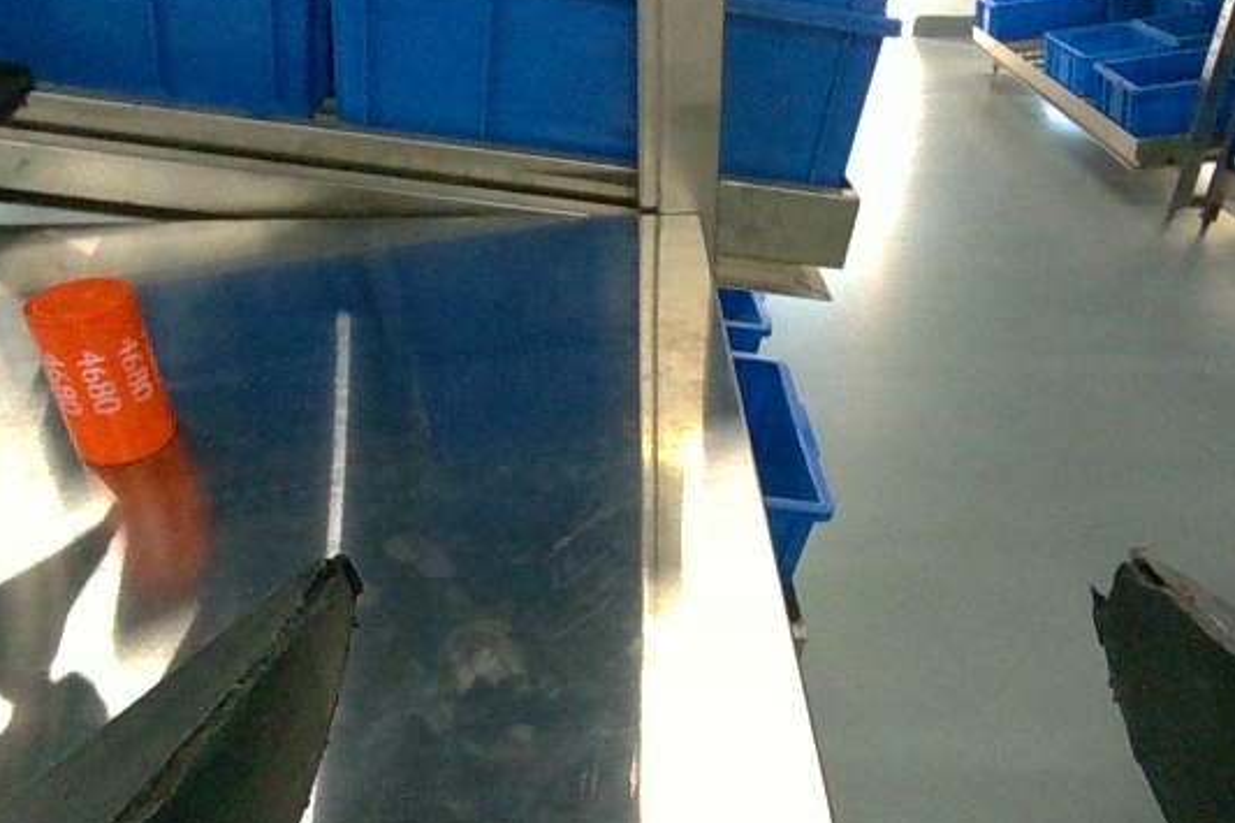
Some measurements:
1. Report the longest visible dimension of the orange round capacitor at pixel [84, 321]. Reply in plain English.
Around 3.7 inches, longest side.
